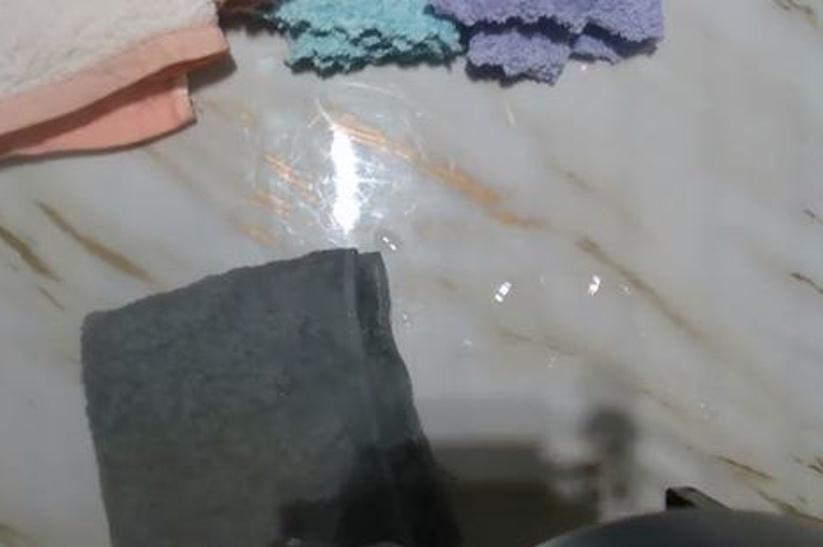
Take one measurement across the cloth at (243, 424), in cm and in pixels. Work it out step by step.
Real span ≈ 16.0 cm
Endpoints: (95, 449), (411, 398)
Span in the image = √((411 - 95)² + (449 - 398)²) = 320 px
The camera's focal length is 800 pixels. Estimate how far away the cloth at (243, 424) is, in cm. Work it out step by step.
Depth = focal length × real span / span in the image = 800 × 16.0 / 320 = 40.0 cm
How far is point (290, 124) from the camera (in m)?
0.43
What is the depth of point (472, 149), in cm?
42.7
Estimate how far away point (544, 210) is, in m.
0.43
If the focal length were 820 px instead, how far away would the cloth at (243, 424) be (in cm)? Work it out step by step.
Depth = focal length × real span / span in the image = 820 × 16.0 / 320 = 41.0 cm
